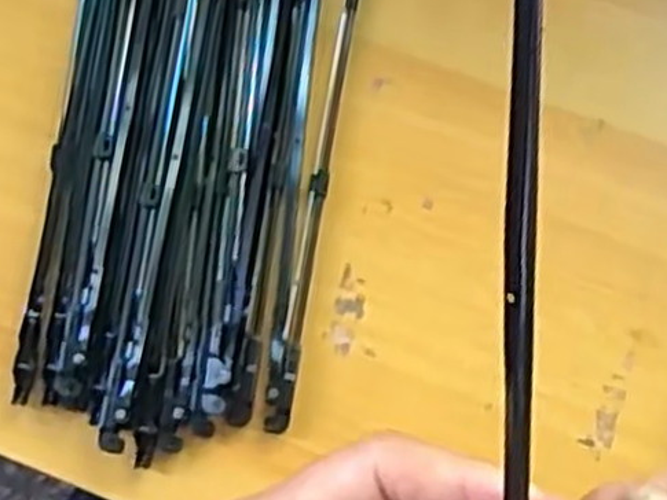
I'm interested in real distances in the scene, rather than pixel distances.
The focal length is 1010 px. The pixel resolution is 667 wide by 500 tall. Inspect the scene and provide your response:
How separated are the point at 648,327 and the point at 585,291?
2.4 centimetres

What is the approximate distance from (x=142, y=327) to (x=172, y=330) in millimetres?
10

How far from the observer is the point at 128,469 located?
0.328 meters

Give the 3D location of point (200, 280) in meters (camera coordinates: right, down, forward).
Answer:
(-0.045, 0.010, 0.339)

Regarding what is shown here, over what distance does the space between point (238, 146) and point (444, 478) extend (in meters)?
0.159

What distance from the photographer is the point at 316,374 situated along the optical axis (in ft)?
1.099

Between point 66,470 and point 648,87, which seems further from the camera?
point 648,87

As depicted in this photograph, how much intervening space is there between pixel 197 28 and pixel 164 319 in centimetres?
10.7

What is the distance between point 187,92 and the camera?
35.4cm

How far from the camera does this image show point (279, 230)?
34.6cm

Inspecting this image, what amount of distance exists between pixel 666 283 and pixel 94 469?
7.90 inches

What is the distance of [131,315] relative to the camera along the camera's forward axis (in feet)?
1.089

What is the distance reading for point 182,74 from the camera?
0.356 m

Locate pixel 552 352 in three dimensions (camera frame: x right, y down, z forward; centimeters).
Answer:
(7.3, 3.4, 34.2)

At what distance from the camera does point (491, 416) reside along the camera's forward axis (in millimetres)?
334

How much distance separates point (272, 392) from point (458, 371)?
0.205ft

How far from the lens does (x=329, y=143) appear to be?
1.163ft

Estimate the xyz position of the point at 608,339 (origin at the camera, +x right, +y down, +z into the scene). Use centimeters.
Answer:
(9.2, 3.0, 34.2)

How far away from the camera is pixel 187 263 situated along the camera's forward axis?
34.0cm

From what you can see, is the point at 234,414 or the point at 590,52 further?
the point at 590,52
